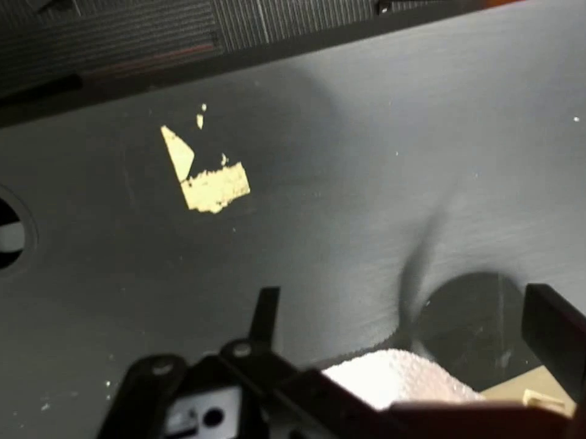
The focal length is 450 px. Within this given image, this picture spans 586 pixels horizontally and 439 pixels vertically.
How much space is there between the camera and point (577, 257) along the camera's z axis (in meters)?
0.41

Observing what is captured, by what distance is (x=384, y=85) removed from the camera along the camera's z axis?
1.063 ft

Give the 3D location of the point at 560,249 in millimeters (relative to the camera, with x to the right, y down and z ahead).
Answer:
(248, 28, 403)

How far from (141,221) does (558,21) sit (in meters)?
0.34

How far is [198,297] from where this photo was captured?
0.40 m

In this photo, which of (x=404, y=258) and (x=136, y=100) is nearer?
(x=136, y=100)

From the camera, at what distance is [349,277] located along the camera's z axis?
0.40m

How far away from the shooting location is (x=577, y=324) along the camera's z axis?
0.12 metres

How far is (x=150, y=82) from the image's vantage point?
1.089ft

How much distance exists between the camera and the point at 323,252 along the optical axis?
0.39m

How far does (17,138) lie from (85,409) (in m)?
0.27

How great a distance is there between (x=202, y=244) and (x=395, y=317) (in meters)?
0.20

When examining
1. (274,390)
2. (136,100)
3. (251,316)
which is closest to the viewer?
(274,390)

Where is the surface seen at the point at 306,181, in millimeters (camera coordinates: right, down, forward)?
(11, -30, 356)

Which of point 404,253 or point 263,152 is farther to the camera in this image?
point 404,253

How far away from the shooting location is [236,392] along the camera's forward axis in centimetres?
11.4

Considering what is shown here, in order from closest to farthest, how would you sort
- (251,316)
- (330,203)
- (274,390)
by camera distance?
(274,390), (251,316), (330,203)

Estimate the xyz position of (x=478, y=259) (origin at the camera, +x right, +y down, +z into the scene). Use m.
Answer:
(0.170, 0.037, 0.402)

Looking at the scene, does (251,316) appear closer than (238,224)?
Yes

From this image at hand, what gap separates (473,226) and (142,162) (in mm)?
279

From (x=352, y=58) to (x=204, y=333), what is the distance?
9.95 inches

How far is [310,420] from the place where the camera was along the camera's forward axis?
82 millimetres
